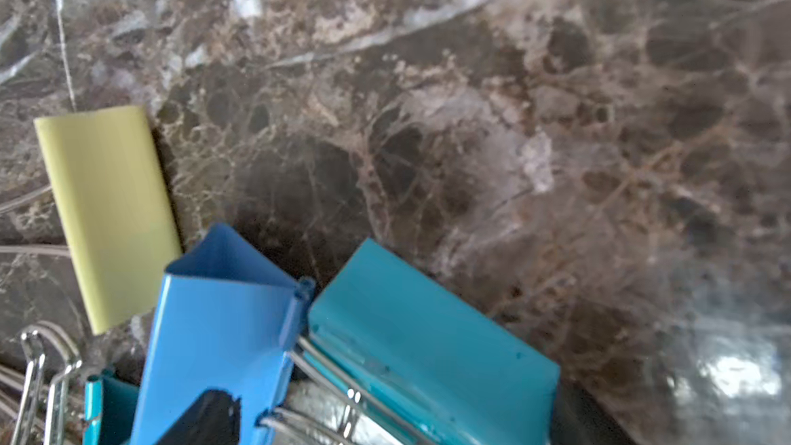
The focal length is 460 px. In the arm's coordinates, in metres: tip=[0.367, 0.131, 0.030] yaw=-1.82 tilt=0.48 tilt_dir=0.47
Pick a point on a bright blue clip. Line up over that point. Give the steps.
Bright blue clip: pixel (218, 332)
Where the gripper would land: (413, 369)
Gap right in the image: about -0.039 m
Gap up in the image: about 0.014 m
Image right, in the arm's axes = (cos(yaw), sin(yaw)) = (cos(-1.82), sin(-1.82)) = (-0.247, -0.969)
Image up, in the arm's axes = (-sin(yaw), cos(yaw)) = (0.969, -0.247)
Move = gap right * image right + gap up * image up = -0.039 * (-0.247, -0.969) + 0.014 * (0.969, -0.247) = (0.023, 0.034) m
Goal = tip + move = (0.367, 0.131) + (0.023, 0.034) = (0.390, 0.165) m
Length of the move = sqrt(0.023^2 + 0.034^2) = 0.041 m
Already lined up (within 0.02 m)? 0.041 >= 0.02, so no
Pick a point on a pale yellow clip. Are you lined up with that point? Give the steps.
Pale yellow clip: pixel (106, 212)
Where the gripper would land: (413, 369)
Gap right in the image: about -0.074 m
Gap up in the image: about 0.036 m
Image right, in the arm's axes = (cos(yaw), sin(yaw)) = (cos(-1.82), sin(-1.82)) = (-0.247, -0.969)
Image up, in the arm's axes = (-sin(yaw), cos(yaw)) = (0.969, -0.247)
Move = gap right * image right + gap up * image up = -0.074 * (-0.247, -0.969) + 0.036 * (0.969, -0.247) = (0.053, 0.063) m
Goal = tip + move = (0.367, 0.131) + (0.053, 0.063) = (0.420, 0.194) m
Length of the move = sqrt(0.053^2 + 0.063^2) = 0.082 m
Lined up (within 0.02 m)? 0.082 >= 0.02, so no
